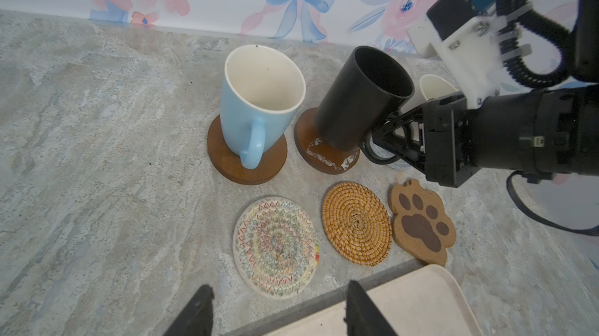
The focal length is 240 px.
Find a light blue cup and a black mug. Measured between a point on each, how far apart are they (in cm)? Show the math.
Light blue cup: pixel (263, 83), depth: about 27.4 cm
Black mug: pixel (371, 89), depth: about 24.9 cm
Difference across the image: about 11.6 cm
Depth difference = 27.4 - 24.9 = 2.5 cm
Distance = sqrt(difference across the image^2 + depth difference^2) = sqrt(11.6^2 + 2.5^2) = 11.9 cm
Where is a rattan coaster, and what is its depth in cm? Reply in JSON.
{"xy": [355, 216], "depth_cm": 32.3}
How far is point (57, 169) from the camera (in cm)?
24.4
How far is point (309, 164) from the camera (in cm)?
34.4
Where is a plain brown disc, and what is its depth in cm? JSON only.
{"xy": [226, 160], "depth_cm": 29.4}
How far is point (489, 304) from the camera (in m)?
0.334
